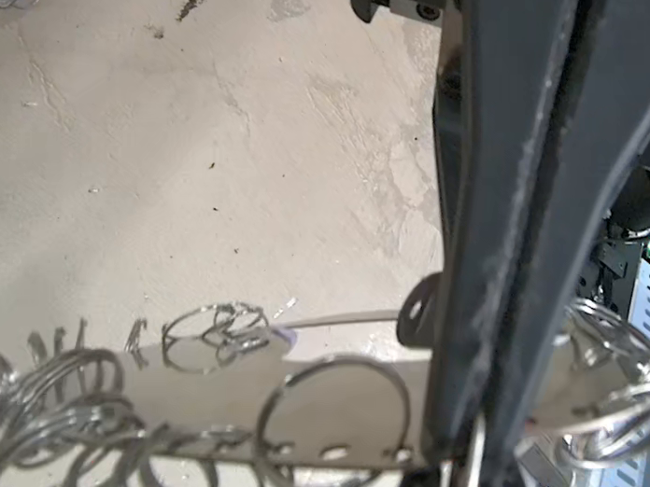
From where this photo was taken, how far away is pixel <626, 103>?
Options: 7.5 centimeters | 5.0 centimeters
7.5 centimeters
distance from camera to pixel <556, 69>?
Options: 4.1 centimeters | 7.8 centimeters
7.8 centimeters
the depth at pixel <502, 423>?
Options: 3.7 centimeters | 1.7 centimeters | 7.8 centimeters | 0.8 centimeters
7.8 centimeters
